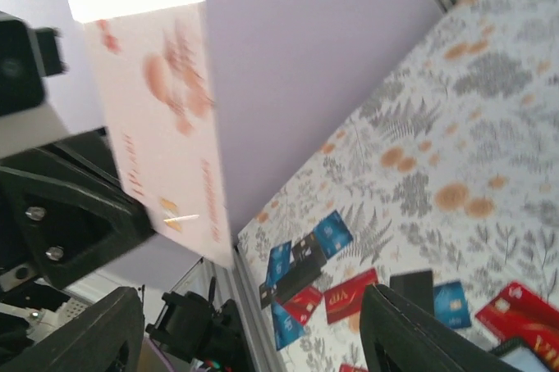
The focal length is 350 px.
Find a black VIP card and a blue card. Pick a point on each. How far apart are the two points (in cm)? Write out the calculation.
Black VIP card: at (306, 248), depth: about 60.3 cm
Blue card: at (451, 306), depth: about 36.9 cm
Difference across the image: about 11.6 cm
Depth difference = 60.3 - 36.9 = 23.4 cm
Distance = sqrt(difference across the image^2 + depth difference^2) = sqrt(11.6^2 + 23.4^2) = 26.1 cm
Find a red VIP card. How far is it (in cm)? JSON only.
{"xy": [516, 315], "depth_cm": 32.3}
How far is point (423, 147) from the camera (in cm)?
54.2
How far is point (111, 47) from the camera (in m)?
0.102
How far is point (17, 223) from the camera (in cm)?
16.9
